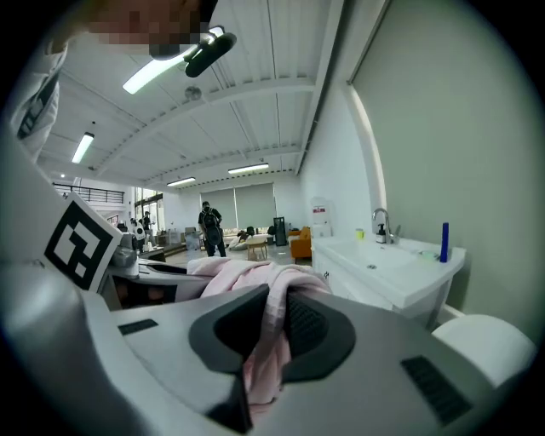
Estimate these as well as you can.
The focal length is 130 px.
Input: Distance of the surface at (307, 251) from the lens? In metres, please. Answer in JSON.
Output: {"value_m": 2.64}
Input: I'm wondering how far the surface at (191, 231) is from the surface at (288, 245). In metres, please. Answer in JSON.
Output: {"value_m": 3.87}
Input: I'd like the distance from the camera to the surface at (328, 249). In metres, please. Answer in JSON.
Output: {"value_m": 0.83}
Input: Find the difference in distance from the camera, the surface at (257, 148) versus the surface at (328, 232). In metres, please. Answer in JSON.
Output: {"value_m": 1.11}
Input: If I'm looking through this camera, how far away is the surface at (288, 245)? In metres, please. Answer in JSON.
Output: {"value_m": 4.56}
